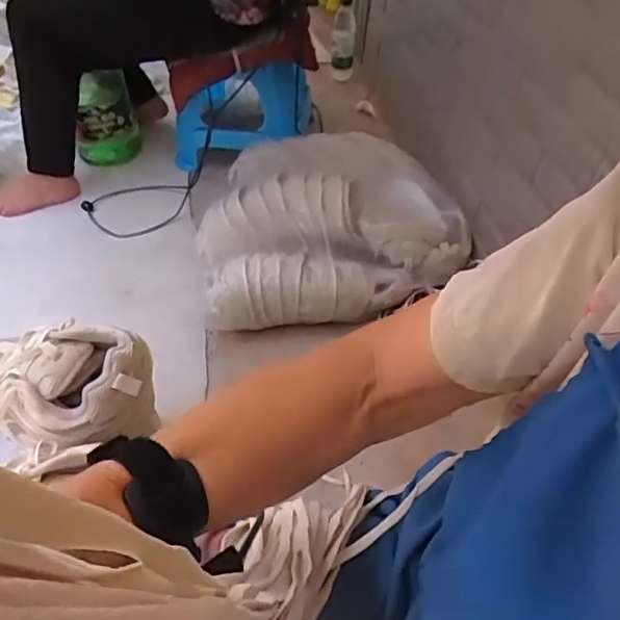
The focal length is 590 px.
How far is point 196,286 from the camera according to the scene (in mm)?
1178

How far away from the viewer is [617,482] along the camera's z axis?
227 mm

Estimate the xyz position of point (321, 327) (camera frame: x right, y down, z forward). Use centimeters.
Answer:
(2.3, 3.3, 113.9)

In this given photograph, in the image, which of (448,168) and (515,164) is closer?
(515,164)

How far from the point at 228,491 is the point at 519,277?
0.177 metres

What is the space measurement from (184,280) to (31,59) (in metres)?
0.560

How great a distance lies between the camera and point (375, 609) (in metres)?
0.417

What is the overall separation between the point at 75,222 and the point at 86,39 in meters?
0.392

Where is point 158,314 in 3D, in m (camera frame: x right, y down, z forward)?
(-0.313, 0.010, 1.209)

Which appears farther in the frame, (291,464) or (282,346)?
(282,346)

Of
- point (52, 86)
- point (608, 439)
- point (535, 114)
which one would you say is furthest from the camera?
point (52, 86)

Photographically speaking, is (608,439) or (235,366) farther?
(235,366)

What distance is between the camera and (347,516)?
0.464 m

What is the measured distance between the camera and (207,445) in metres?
0.281

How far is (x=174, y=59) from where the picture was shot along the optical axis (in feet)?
4.273

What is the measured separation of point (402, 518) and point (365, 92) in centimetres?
148.9

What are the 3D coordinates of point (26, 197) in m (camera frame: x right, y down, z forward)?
(-0.676, -0.269, 1.396)

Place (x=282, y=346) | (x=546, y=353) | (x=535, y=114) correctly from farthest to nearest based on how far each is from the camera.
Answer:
(x=282, y=346), (x=535, y=114), (x=546, y=353)

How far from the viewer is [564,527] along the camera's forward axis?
24.7 cm

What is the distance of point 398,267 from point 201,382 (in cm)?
45.4

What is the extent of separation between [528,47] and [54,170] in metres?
1.080

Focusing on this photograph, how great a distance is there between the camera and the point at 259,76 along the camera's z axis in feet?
4.608

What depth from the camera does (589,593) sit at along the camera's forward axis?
0.759ft
